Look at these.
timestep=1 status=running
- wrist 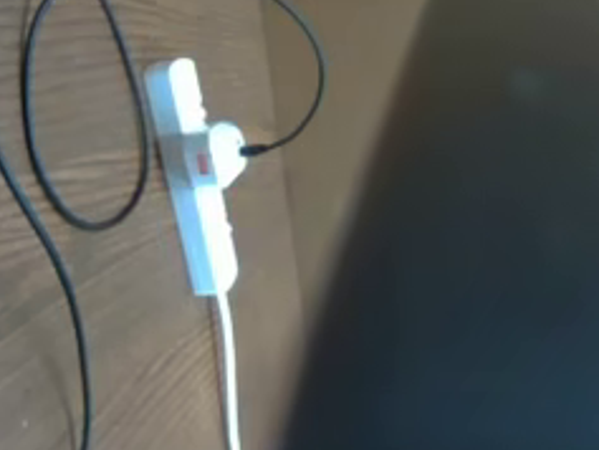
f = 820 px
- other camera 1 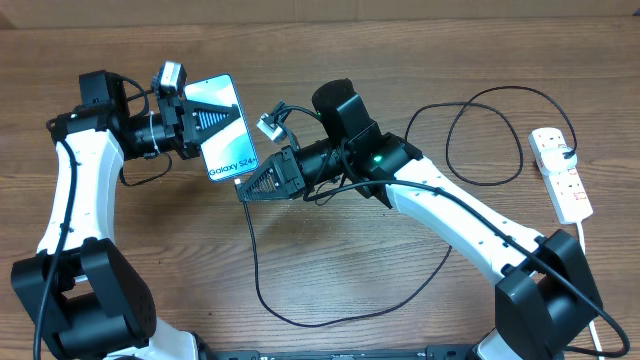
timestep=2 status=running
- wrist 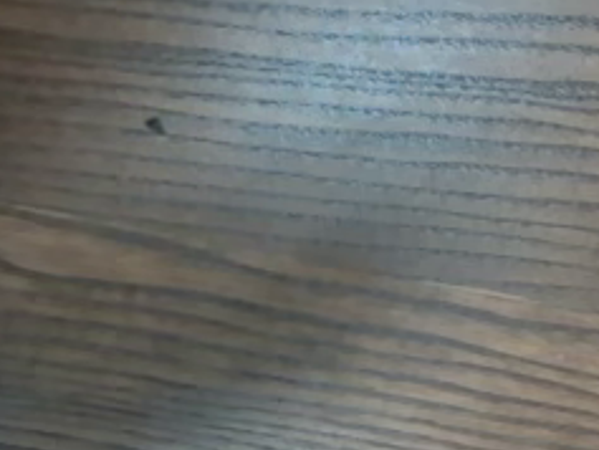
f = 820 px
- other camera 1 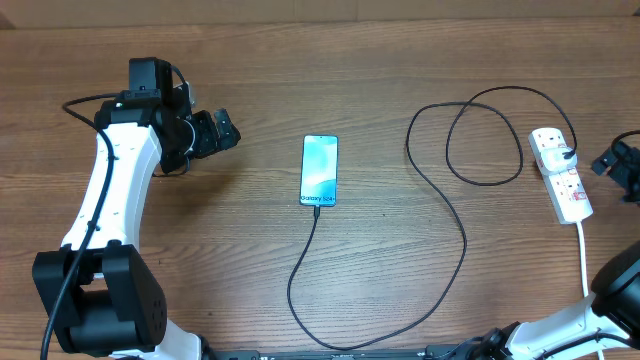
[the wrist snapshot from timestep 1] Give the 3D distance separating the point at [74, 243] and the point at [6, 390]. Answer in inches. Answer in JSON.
{"value_in": 4.6}
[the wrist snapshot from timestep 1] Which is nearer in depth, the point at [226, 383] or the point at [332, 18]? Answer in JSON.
{"value": "point at [226, 383]"}
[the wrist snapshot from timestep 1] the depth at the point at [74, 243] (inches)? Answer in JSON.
{"value_in": 22.6}
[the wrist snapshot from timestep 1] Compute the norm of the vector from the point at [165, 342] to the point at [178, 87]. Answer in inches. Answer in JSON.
{"value_in": 8.3}
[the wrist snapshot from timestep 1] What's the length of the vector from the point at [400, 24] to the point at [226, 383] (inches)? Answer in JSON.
{"value_in": 19.4}
